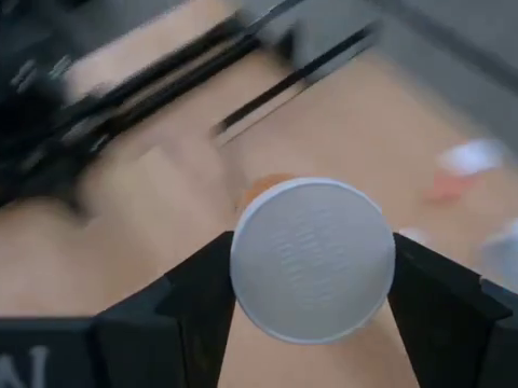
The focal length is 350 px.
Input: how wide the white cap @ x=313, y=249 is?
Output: Around 4.4 centimeters.
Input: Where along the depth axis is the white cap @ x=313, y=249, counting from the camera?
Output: Around 9.4 centimeters.
